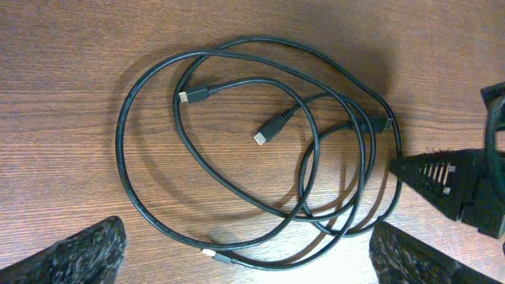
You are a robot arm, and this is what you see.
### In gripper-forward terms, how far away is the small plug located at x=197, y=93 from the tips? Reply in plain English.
I'd say 150 millimetres.

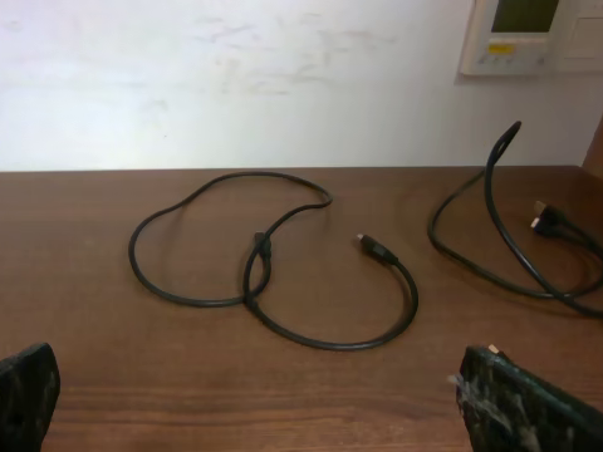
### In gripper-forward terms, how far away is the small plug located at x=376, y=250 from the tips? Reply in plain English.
I'd say 298 millimetres.

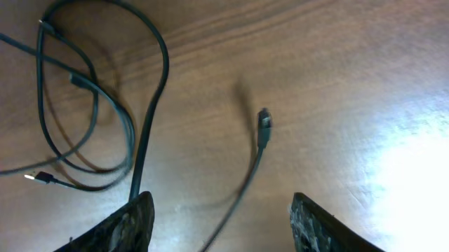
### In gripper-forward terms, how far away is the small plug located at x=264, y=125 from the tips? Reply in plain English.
I'd say 156 millimetres.

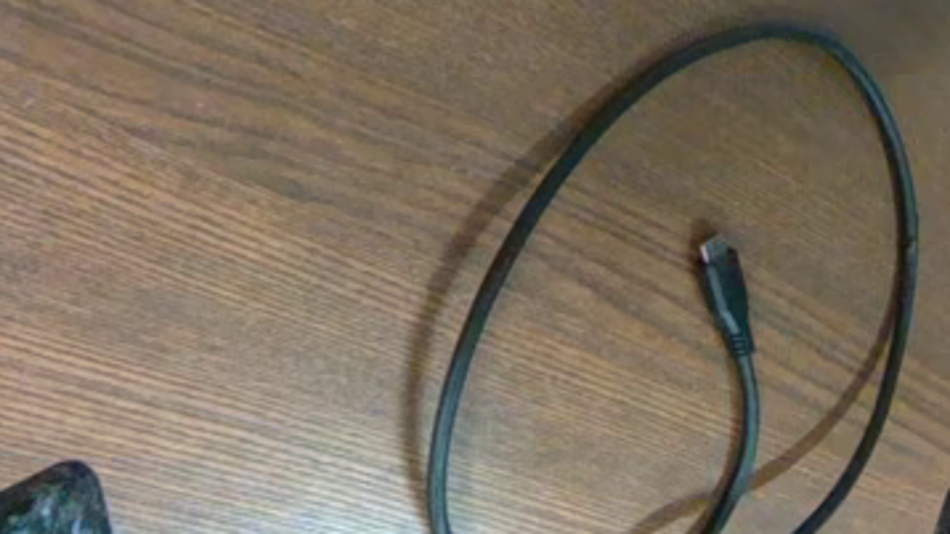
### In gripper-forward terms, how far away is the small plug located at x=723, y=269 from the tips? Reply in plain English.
I'd say 185 millimetres.

